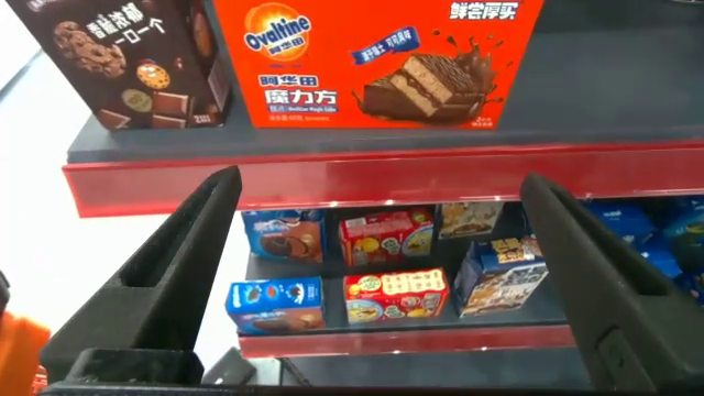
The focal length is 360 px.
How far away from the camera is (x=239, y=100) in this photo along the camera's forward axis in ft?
0.805

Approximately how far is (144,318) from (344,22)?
16.1cm

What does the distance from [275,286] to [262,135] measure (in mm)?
278

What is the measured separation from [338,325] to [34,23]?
1.416 ft

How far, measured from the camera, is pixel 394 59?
195mm

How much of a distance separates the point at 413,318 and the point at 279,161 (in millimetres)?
357

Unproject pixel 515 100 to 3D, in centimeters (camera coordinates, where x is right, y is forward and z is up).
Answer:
(11.1, 24.8, 6.9)

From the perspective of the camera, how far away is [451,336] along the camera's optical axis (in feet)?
1.622

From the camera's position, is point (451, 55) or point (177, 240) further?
point (451, 55)

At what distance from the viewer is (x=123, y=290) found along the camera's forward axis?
76 mm

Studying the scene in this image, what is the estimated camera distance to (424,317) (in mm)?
498

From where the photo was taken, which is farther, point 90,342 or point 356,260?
point 356,260

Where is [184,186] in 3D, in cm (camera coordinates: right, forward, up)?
(-10.5, 22.2, 0.9)

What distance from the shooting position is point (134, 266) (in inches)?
3.21

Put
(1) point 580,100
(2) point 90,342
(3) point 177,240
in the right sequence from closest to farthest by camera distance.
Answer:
(2) point 90,342 < (3) point 177,240 < (1) point 580,100

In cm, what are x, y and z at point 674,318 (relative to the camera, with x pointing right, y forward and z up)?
(6.4, 7.2, -2.3)

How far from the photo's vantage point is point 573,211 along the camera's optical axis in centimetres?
10.3

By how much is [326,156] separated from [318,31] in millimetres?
70

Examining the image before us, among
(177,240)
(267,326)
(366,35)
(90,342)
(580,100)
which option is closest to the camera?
(90,342)

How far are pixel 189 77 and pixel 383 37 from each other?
0.108 meters

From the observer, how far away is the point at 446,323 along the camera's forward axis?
49.3cm

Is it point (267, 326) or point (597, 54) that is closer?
point (597, 54)

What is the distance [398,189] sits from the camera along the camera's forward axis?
230mm
